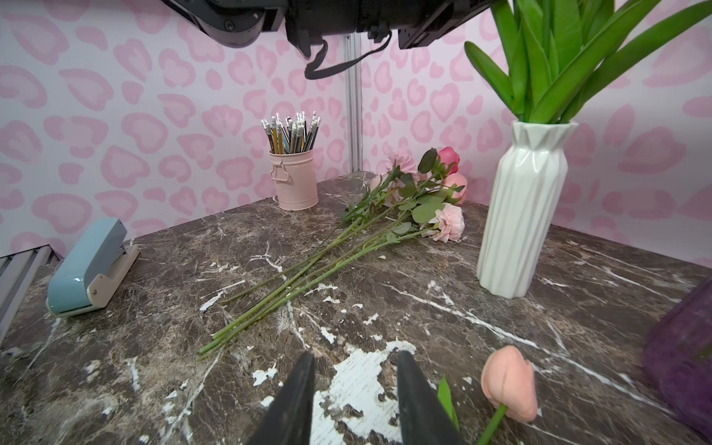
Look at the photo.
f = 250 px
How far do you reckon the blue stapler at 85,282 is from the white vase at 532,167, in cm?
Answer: 50.3cm
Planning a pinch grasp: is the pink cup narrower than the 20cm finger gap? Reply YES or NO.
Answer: YES
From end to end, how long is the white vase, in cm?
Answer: 17.9cm
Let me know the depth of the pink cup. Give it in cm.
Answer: 51.1cm
